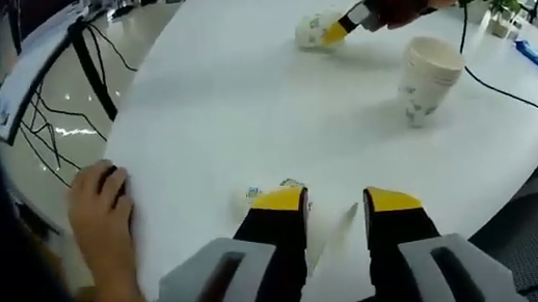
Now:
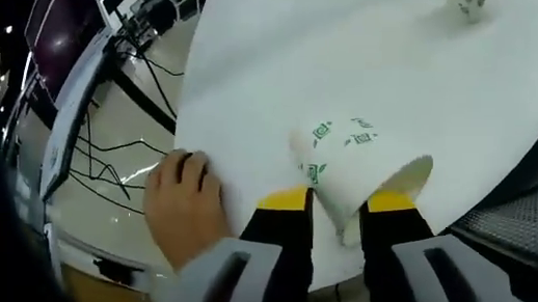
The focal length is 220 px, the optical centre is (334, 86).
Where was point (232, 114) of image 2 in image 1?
[160, 142]
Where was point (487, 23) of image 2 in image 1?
[433, 130]
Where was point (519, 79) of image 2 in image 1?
[440, 200]
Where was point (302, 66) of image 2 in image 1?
[234, 123]
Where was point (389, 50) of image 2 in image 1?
[319, 136]
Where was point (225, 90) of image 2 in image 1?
[163, 114]
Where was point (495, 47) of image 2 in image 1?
[429, 160]
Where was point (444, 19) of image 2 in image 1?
[388, 116]
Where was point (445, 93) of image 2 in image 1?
[354, 199]
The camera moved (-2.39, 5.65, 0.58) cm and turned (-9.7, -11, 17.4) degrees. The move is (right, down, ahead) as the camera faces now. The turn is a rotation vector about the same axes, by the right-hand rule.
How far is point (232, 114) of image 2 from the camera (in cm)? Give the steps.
Same point in image 1: (160, 142)
Lens distortion: too large to triangulate
Estimated depth ≈ 26.4 cm
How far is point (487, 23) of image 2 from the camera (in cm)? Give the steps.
Same point in image 1: (433, 130)
Lens distortion: too large to triangulate
Estimated depth ≈ 25.1 cm
